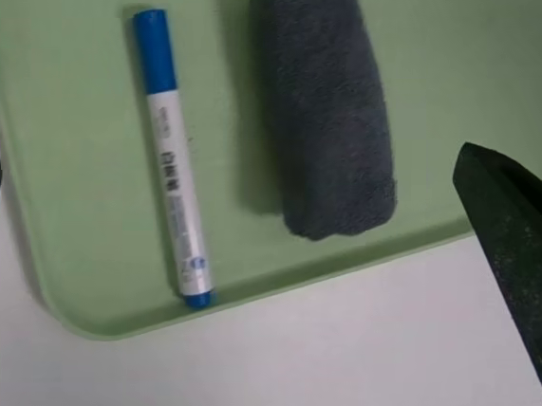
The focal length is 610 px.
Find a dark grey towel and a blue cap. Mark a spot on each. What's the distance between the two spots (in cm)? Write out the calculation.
Dark grey towel: pixel (324, 100), depth: about 27.1 cm
Blue cap: pixel (151, 31), depth: about 28.1 cm
Gap in the image plane: about 8.4 cm
Depth gap = 28.1 - 27.1 = 1.0 cm
Total distance = sqrt(gap in the image plane^2 + depth gap^2) = sqrt(8.4^2 + 1.0^2) = 8.5 cm
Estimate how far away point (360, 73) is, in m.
0.271
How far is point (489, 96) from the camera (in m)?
0.343
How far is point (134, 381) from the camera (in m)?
0.314
